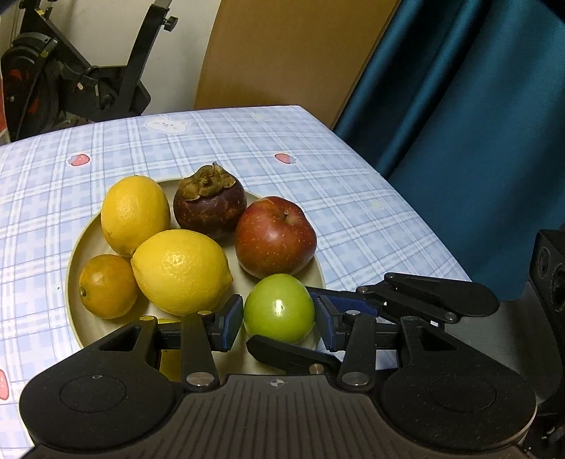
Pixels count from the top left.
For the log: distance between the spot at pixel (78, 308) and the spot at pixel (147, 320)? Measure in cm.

9.4

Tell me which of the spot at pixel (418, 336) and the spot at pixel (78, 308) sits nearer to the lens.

spot at pixel (418, 336)

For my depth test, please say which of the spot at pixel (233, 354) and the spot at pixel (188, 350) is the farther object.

spot at pixel (233, 354)

